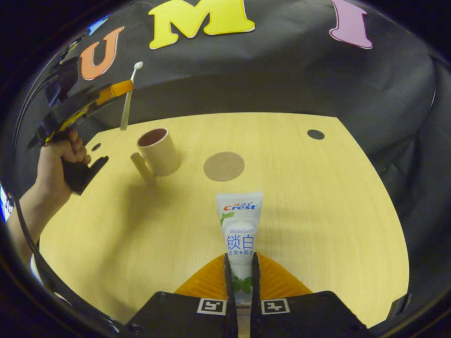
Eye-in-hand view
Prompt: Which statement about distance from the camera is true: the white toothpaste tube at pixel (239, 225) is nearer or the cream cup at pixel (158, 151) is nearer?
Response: the white toothpaste tube is nearer

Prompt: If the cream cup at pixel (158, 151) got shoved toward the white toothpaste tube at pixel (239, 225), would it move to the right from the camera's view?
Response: yes

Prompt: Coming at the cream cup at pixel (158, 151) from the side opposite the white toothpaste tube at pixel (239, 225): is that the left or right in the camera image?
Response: left

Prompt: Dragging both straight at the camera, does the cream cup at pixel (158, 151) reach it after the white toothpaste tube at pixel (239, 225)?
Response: yes

